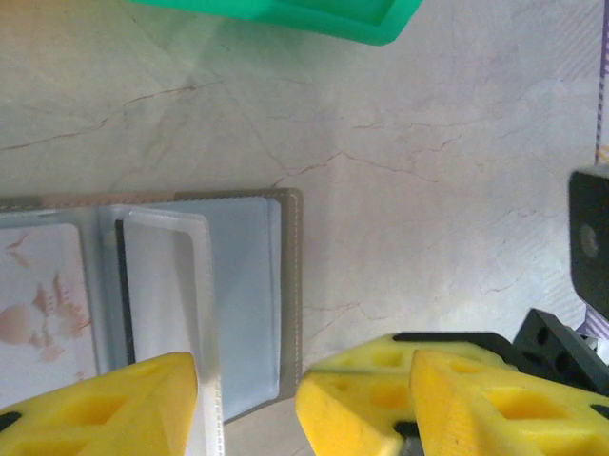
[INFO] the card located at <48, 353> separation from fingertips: 0.09 m
